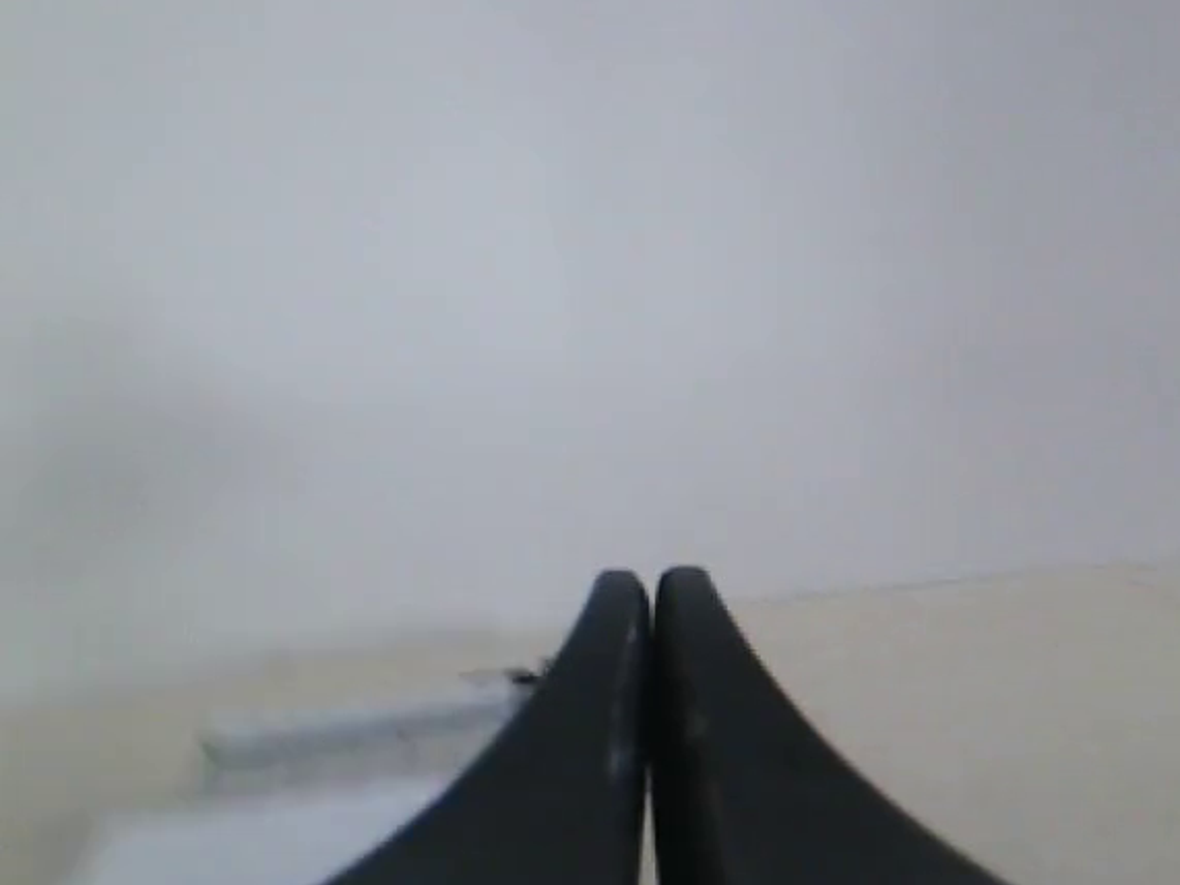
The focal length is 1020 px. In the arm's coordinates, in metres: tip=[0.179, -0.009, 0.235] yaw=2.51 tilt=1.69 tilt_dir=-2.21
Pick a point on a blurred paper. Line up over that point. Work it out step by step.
Blurred paper: at (251, 857)
Going straight down, the gripper lands: below the image
Gap right in the image ≈ -0.208 m
Gap up in the image ≈ 0.293 m
Image right, in the arm's axes = (cos(yaw), sin(yaw)) = (cos(2.51), sin(2.51)) = (-0.807, 0.590)
Image up, in the arm's axes = (-sin(yaw), cos(yaw)) = (-0.590, -0.807)
Move = gap right × image right + gap up × image up = -0.208 × (-0.807, 0.590) + 0.293 × (-0.590, -0.807) = (-0.005, -0.359) m
New position = tip + move = (0.179, -0.009) + (-0.005, -0.359) = (0.174, -0.368) m
Distance to move = √((-0.005)² + (-0.359)²) = 0.359 m
Lined up to begin with (within 0.02 m)? 0.359 ≥ 0.02, so no
